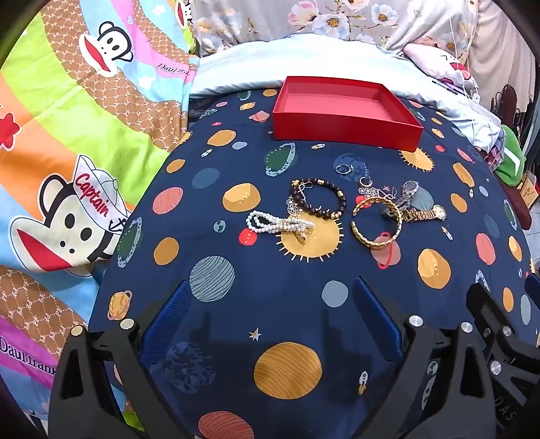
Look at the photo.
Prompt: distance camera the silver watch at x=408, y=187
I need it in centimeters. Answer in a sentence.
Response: The distance from the camera to the silver watch at x=408, y=187 is 22.5 centimetres.

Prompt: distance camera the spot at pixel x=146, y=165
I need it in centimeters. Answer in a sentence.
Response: The distance from the camera to the spot at pixel x=146, y=165 is 34.9 centimetres.

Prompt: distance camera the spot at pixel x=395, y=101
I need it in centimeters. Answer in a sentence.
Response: The distance from the camera to the spot at pixel x=395, y=101 is 31.7 centimetres.

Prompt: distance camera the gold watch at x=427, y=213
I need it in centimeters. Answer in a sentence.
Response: The distance from the camera to the gold watch at x=427, y=213 is 20.5 centimetres.

